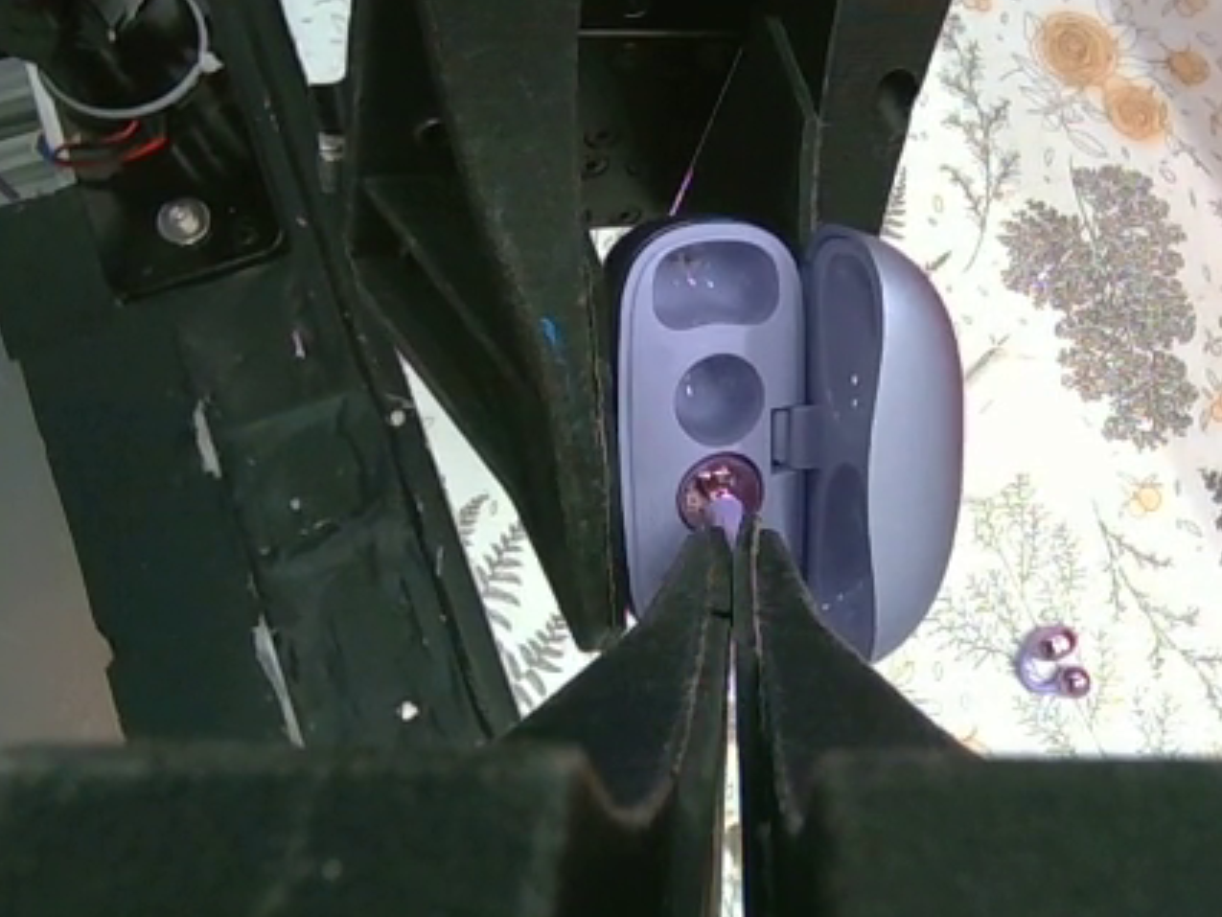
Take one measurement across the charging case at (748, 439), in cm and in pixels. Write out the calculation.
Physical size ~ 4.7 cm
Edge pixels: (619, 439), (961, 439)
Apparent size = 961 - 619 = 342 px
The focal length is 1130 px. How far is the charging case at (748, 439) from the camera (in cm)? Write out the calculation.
Distance from the camera = focal length * physical size / apparent size = 1130 * 4.7 / 342 = 15.5 cm
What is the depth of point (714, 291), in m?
0.16
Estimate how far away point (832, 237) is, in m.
0.16
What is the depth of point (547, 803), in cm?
3.5
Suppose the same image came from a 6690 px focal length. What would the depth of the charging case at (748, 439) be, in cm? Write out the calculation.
Distance from the camera = focal length * physical size / apparent size = 6690 * 4.7 / 342 = 91.9 cm
